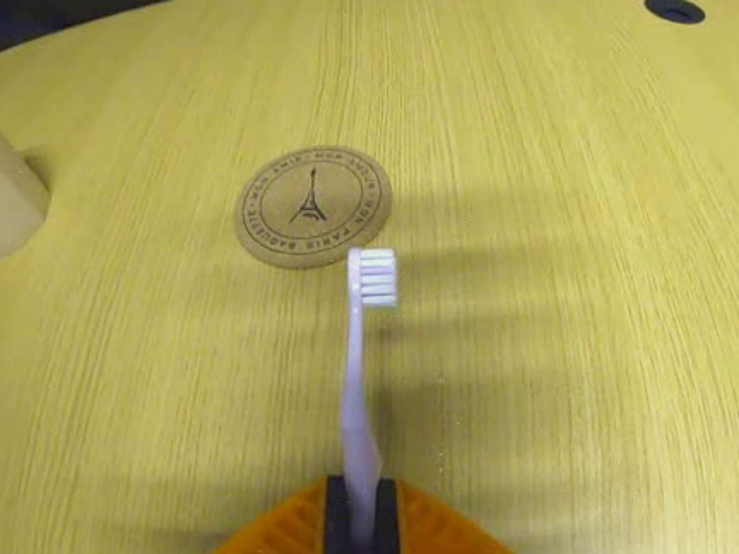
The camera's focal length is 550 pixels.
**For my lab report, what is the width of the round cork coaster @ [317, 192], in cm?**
Approx. 8.9 centimeters.

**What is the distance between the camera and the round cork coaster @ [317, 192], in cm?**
Approx. 31.5 centimeters.

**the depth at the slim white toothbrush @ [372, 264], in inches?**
Approx. 7.2 inches.

